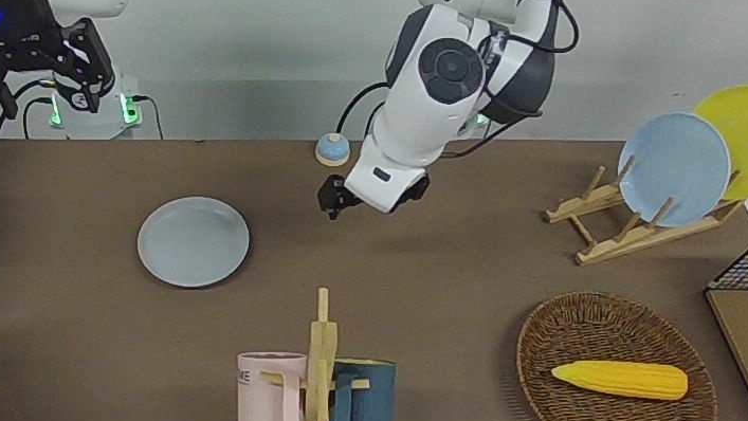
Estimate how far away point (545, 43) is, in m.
0.729
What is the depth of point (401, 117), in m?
0.702
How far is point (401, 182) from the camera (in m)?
0.769
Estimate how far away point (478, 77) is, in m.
0.659
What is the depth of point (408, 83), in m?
0.672
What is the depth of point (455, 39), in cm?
66.4
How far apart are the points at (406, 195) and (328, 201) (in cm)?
12.8
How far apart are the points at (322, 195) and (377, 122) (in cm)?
17.3
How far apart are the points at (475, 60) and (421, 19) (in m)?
0.099
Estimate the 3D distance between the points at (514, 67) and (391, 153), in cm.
16.2
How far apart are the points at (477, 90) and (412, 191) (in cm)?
28.8
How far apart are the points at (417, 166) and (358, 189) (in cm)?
7.5
